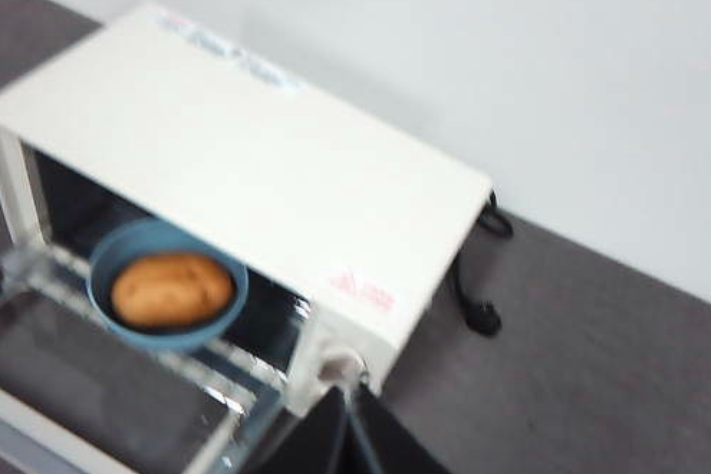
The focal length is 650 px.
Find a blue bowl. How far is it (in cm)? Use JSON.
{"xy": [145, 237], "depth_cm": 52.0}
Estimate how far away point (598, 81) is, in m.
0.692
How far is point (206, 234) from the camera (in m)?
0.460
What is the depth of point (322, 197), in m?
0.505
